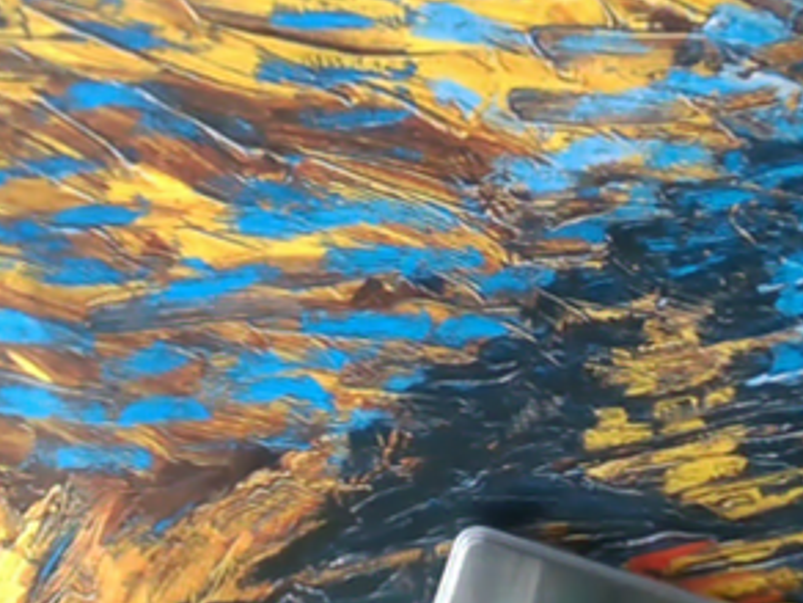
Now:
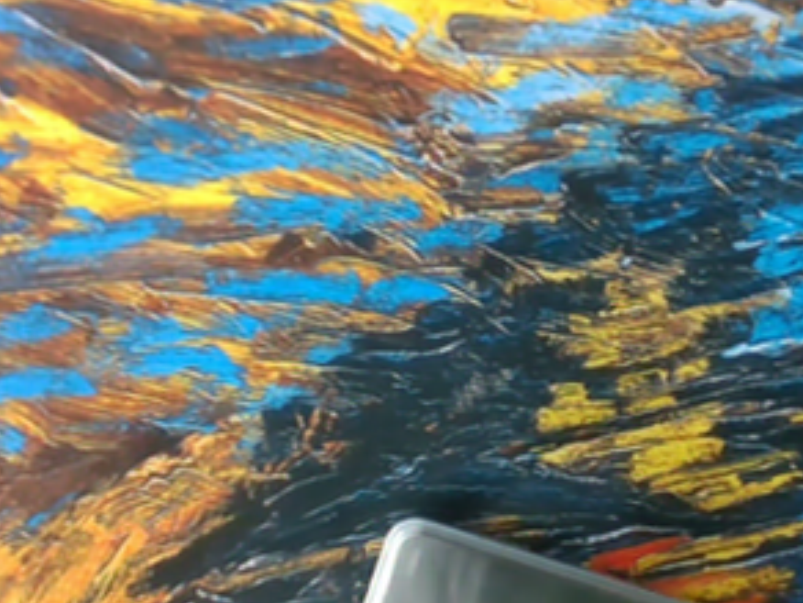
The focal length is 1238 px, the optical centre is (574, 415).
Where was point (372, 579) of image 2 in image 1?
[442, 578]
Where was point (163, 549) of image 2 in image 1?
[266, 548]
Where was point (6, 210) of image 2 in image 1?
[131, 260]
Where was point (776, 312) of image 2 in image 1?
[794, 347]
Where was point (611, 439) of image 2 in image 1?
[648, 456]
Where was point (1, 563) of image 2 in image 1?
[132, 561]
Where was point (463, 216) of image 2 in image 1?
[520, 263]
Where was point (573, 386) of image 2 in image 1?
[615, 411]
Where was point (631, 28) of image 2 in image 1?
[668, 99]
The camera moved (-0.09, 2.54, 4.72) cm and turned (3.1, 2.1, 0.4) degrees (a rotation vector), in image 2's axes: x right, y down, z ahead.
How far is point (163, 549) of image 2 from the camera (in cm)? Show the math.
Same point in image 1: (266, 548)
Lens distortion: small
Corrected for the turn = (266, 548) rotated by (-3.1, -2.1, -0.4) degrees = (216, 620)
Parallax in y = 620 − 549 = 71 px
Pixels from centre = 620 − 415 = 205 px
Depth = (focal length × move down − pixels from centre × move ahead) / parallax = (1238 × 2.54 − 205 × 4.72) / 71 = (3144.52 − 967.6) / 71 = 2176.92 / 71 = 30.7 cm
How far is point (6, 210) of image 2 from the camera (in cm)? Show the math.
Same point in image 1: (131, 260)
Lens distortion: small
Corrected for the turn = (131, 260) rotated by (-3.1, -2.1, -0.4) degrees = (81, 329)
Parallax in y = 329 − 210 = 119 px
Pixels from centre = 329 − 415 = -86 px
Depth = (focal length × move down − pixels from centre × move ahead) / parallax = (1238 × 2.54 − (-86) × 4.72) / 119 = (3144.52 − (-405.92)) / 119 = 3550.44 / 119 = 29.8 cm
